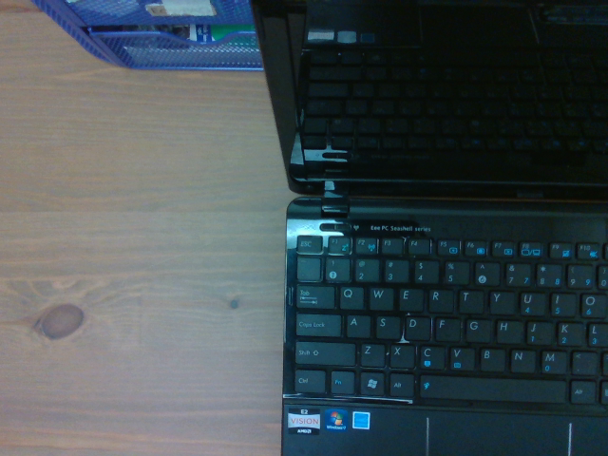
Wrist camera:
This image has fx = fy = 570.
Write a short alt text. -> Open black laptop on a wooden table beside a blue mesh container.
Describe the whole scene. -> A glossy black laptop lies open on a light wooden surface with a visible knot in the grain. Its dark screen reflects the keyboard, and stickers are stuck beside the touchpad. A blue mesh container holding a few items is partly visible at the top.
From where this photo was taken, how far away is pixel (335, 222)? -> 34.0 centimetres
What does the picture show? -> An open black laptop sits on a wooden surface, with part of a blue mesh container behind it.
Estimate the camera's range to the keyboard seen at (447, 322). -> 33.2 centimetres
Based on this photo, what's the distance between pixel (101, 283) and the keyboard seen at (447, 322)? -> 21.9 centimetres
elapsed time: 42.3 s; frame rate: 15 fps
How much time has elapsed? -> 42.3 s
